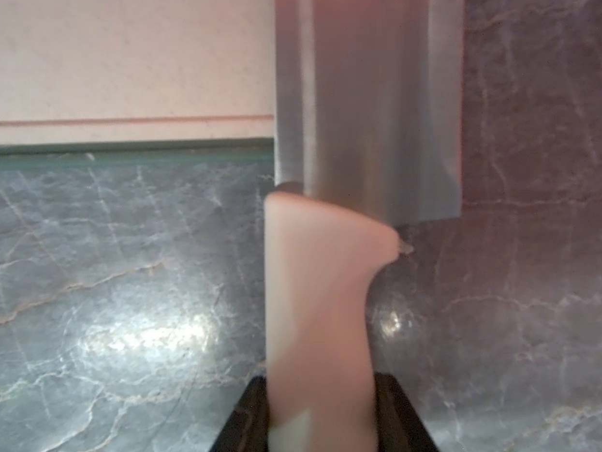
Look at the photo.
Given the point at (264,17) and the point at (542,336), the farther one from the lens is the point at (542,336).
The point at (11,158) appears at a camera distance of 10 centimeters.
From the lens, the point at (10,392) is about 11 centimeters away.
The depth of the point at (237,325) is 11 centimeters.
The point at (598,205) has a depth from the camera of 10 centimeters.
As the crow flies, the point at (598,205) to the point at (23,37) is 17 centimeters.
